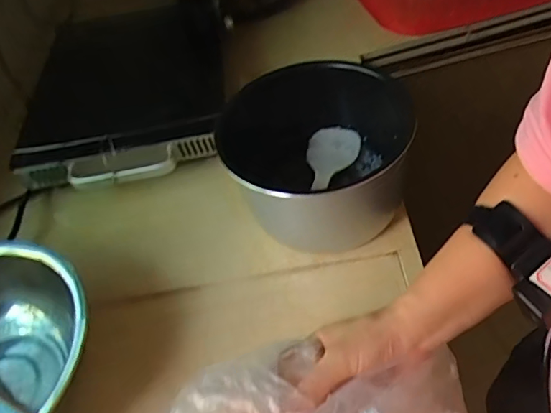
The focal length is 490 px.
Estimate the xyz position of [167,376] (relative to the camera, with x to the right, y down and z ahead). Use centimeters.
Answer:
(-10.9, 17.5, 52.7)

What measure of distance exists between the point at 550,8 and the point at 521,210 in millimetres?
662

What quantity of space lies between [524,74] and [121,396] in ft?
2.662

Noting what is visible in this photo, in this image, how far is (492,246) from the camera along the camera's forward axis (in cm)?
34.7

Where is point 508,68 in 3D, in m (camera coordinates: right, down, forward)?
(0.427, -0.254, 0.846)

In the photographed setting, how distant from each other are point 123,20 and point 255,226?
1.448 feet

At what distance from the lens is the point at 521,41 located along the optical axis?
2.743 feet

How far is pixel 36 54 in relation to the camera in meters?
0.949

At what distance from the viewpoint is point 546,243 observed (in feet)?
1.107

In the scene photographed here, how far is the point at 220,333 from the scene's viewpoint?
547 mm

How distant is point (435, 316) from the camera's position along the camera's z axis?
35.5 cm

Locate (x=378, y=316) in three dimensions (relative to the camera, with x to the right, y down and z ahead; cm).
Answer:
(7.9, 8.4, 36.5)

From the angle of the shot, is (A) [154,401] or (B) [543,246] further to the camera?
(A) [154,401]

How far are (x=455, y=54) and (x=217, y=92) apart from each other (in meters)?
0.444

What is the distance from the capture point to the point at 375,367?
345 millimetres

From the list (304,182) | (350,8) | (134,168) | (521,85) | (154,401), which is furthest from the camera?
(350,8)

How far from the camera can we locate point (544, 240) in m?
0.337

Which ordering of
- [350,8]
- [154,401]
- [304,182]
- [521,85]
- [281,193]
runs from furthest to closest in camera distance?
[350,8] > [521,85] > [304,182] > [154,401] > [281,193]

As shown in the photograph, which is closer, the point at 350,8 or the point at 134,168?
the point at 134,168

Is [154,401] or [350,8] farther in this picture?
[350,8]

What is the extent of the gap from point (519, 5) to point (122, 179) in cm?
71.4

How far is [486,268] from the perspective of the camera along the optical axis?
34.7 cm

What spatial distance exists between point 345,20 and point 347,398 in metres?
0.822
